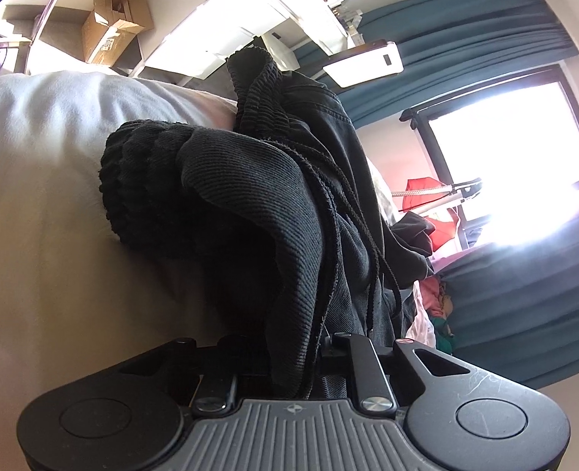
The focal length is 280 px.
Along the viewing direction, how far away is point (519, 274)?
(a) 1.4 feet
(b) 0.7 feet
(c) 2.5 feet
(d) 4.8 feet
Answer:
d
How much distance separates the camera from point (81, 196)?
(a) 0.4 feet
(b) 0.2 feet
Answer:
a
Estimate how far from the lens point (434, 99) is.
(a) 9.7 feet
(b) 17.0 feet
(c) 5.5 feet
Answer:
c
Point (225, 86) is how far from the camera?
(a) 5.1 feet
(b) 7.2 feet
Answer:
a
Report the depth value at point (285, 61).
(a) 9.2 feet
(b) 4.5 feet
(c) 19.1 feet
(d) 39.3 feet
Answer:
b
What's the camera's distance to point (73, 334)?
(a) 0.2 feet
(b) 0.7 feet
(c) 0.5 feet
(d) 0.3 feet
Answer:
d
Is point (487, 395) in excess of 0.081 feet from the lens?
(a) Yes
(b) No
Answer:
a
